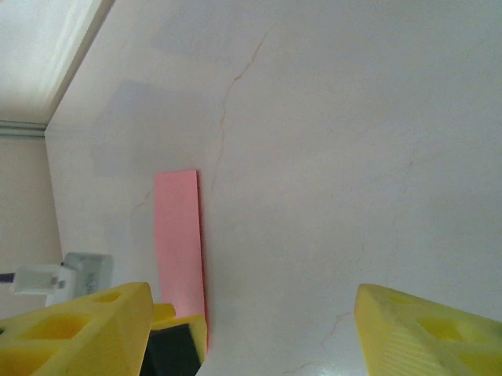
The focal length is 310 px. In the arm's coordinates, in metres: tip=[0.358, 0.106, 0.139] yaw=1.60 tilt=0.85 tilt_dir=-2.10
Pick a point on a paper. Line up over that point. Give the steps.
Paper: at (179, 236)
Going straight down, the gripper lands at: (399, 235)
Gap right in the picture ~ -0.240 m
Gap up in the picture ~ -0.038 m
Picture right, in the arm's axes = (cos(yaw), sin(yaw)) = (cos(1.60), sin(1.60)) = (-0.029, 1.000)
Picture up, in the arm's axes = (-sin(yaw), cos(yaw)) = (-1.000, -0.029)
Move = gap right * picture right + gap up * picture up = -0.240 * (-0.029, 1.000) + (-0.038) * (-1.000, -0.029) = (0.045, -0.239) m
New position = tip + move = (0.358, 0.106) + (0.045, -0.239) = (0.403, -0.133) m
Length of the move = sqrt(0.045**2 + (-0.239)**2) = 0.243 m
Lined up to begin with (within 0.02 m)? 0.243 >= 0.02, so no
